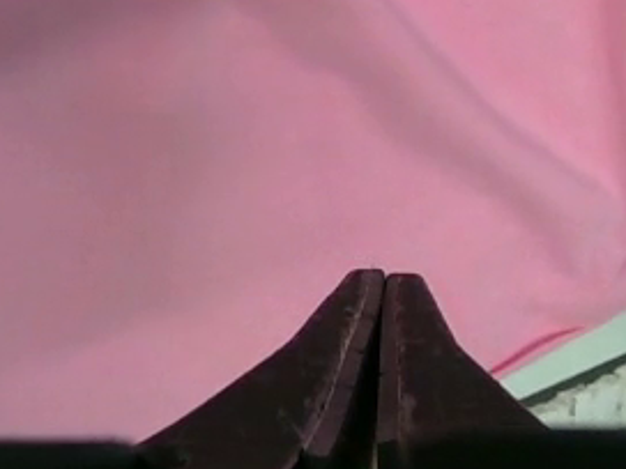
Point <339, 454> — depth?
7.9 cm.
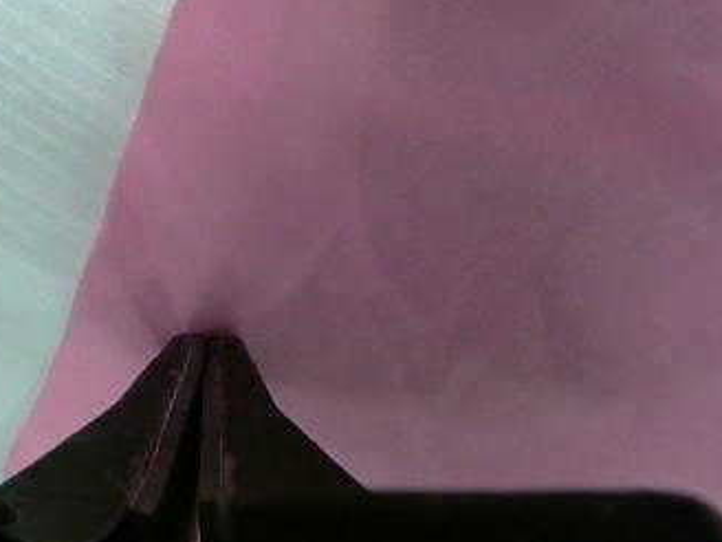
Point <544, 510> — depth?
3.6 cm.
